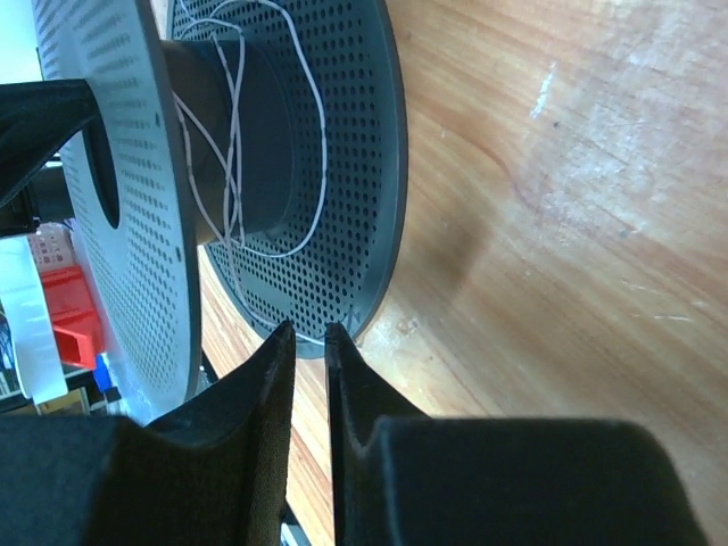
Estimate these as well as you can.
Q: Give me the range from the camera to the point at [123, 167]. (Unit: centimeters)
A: 14.0 centimeters
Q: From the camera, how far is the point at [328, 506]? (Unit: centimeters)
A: 24.9 centimeters
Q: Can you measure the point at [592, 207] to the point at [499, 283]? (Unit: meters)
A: 0.031 meters
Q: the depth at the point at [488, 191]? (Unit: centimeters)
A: 12.3 centimeters
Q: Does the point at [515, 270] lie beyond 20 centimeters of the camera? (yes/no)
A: no
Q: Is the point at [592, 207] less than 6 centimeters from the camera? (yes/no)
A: no
